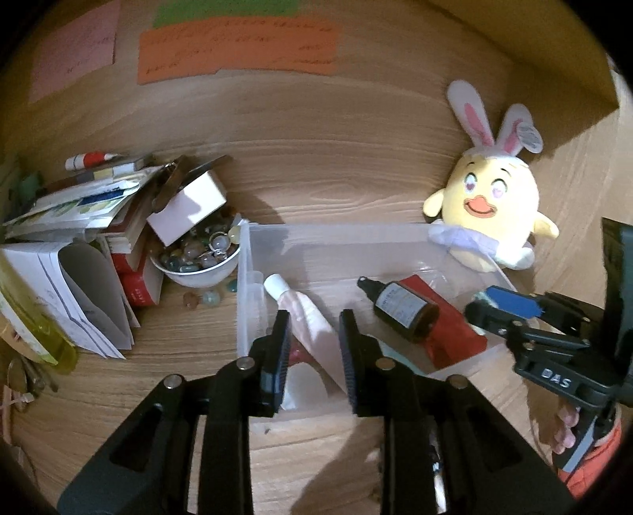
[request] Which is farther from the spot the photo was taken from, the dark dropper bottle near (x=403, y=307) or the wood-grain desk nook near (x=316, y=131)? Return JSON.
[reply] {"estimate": "wood-grain desk nook"}
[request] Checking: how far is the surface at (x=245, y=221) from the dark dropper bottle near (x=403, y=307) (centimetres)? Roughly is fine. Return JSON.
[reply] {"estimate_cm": 17}
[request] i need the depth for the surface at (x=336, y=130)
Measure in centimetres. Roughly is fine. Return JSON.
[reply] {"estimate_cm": 26}
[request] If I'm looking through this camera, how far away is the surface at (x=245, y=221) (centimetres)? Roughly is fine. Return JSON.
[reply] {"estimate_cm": 24}
